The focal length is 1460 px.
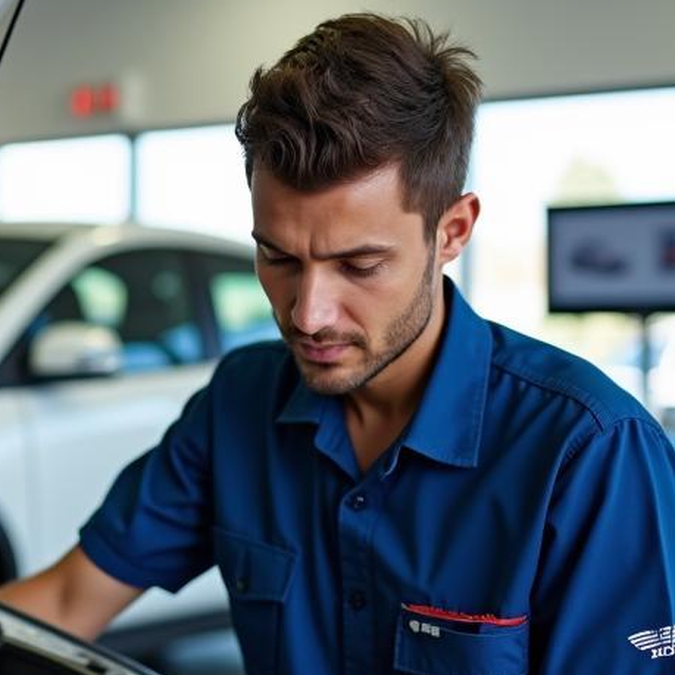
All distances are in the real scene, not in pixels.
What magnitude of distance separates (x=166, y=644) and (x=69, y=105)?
17.4 feet

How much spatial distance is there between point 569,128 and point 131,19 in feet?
9.58

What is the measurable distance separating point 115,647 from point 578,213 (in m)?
2.54

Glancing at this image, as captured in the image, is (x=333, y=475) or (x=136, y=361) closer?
(x=333, y=475)

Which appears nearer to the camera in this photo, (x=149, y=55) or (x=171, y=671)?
(x=171, y=671)

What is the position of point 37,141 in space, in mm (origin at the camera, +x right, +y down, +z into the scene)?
(-1929, -1255, 9439)

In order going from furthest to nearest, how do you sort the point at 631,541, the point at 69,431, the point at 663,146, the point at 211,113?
the point at 211,113, the point at 663,146, the point at 69,431, the point at 631,541

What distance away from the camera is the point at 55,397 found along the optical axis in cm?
412

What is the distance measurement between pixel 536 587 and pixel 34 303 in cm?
293

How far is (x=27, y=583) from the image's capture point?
1.89 meters

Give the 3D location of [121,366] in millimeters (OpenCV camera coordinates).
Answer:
(-645, 87, 4345)

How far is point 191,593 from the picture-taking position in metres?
4.43

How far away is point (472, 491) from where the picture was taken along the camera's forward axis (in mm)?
1511

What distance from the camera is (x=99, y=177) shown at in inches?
365

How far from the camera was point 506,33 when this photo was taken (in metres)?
7.57

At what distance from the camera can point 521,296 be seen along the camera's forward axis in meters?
8.00

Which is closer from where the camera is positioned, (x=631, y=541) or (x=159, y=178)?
(x=631, y=541)

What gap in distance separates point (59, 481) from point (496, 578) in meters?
2.77

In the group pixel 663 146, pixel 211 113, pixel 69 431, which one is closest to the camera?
pixel 69 431

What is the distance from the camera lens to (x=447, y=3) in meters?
7.75

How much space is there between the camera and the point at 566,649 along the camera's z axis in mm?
1412

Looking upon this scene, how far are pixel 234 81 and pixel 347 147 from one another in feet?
23.7

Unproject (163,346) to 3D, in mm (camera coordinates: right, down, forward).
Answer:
(-544, 27, 4576)
